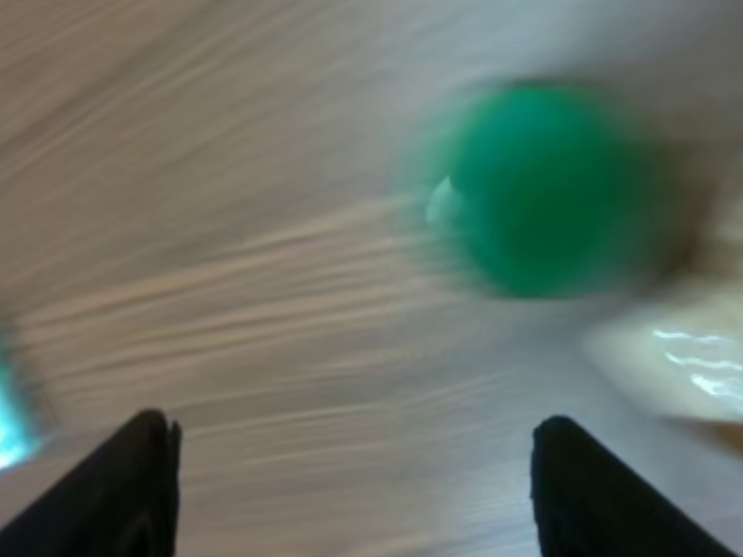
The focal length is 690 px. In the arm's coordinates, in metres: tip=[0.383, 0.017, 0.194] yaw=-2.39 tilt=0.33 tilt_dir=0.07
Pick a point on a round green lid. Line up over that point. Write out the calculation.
Round green lid: at (541, 193)
Spot straight below the gripper: (478, 227)
Offset right in the image ~ 0.018 m
Offset up in the image ~ 0.011 m
Image right, in the arm's axes = (cos(yaw), sin(yaw)) = (cos(-2.39), sin(-2.39)) = (-0.731, -0.683)
Image up, in the arm's axes = (-sin(yaw), cos(yaw)) = (0.683, -0.731)
Move = offset right * image right + offset up * image up = 0.018 * (-0.731, -0.683) + 0.011 * (0.683, -0.731) = (-0.006, -0.020) m
Goal = tip + move = (0.383, 0.017) + (-0.006, -0.020) = (0.377, -0.003) m
Distance to move = sqrt((-0.006)**2 + (-0.020)**2) = 0.021 m
Lined up before moving (within 0.02 m)? 0.021 >= 0.02, so no
